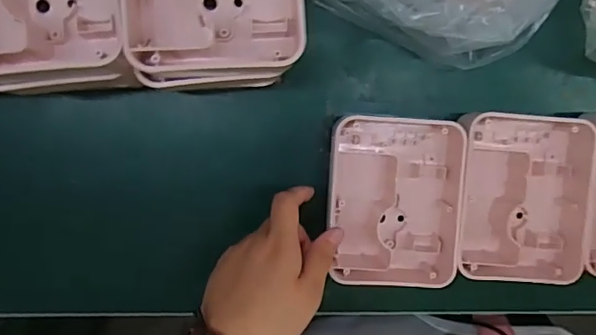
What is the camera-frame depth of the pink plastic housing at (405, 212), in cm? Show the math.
Opposite edges: (397, 117), (397, 286)
Actual span across the view ~ 13.3 cm
Apparent span = 286 - 117 = 169 px
Focal length ~ 510 px
Distance from the camera = focal length * actual span / apparent span = 510 * 13.3 / 169 = 40.1 cm
